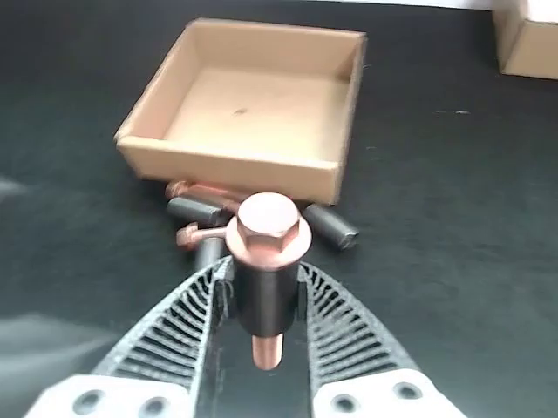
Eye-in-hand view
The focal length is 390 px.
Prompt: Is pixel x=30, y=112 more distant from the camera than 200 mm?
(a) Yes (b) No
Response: (a)

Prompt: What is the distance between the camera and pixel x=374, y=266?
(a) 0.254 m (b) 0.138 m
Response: (a)

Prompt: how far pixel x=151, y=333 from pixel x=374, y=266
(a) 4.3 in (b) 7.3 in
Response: (b)

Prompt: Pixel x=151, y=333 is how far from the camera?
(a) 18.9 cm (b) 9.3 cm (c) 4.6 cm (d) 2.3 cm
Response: (b)

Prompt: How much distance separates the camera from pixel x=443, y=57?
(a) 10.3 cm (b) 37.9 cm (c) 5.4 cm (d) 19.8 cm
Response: (b)

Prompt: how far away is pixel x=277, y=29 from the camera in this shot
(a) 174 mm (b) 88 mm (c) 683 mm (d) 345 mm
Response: (d)

